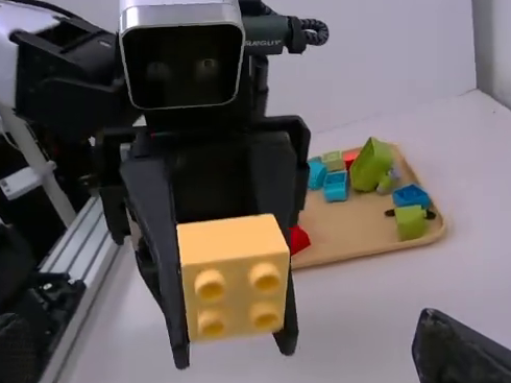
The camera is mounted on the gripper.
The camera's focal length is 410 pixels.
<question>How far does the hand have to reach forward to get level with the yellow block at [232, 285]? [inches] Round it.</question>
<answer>1</answer>
